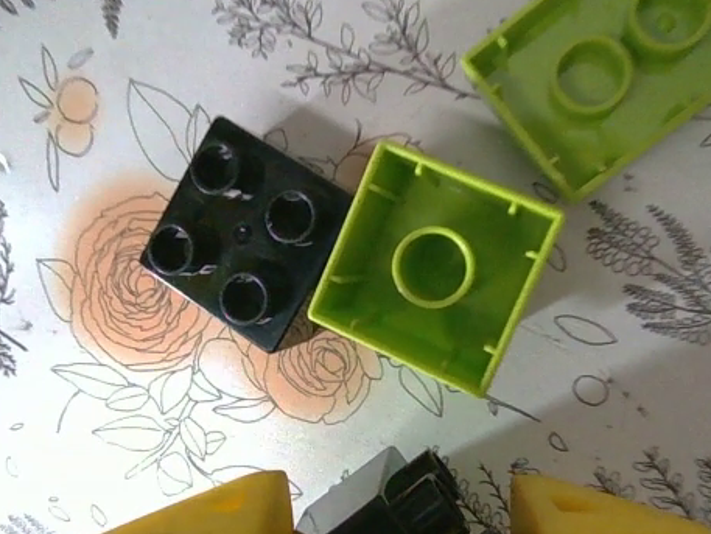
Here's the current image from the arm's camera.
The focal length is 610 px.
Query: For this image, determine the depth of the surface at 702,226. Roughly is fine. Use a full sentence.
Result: The surface at 702,226 appears at a camera distance of 105 millimeters.
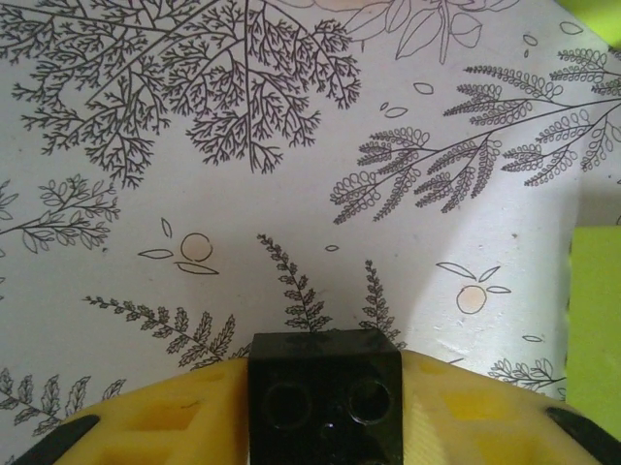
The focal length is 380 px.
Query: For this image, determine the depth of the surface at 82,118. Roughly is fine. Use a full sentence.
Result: The surface at 82,118 appears at a camera distance of 89 millimeters.
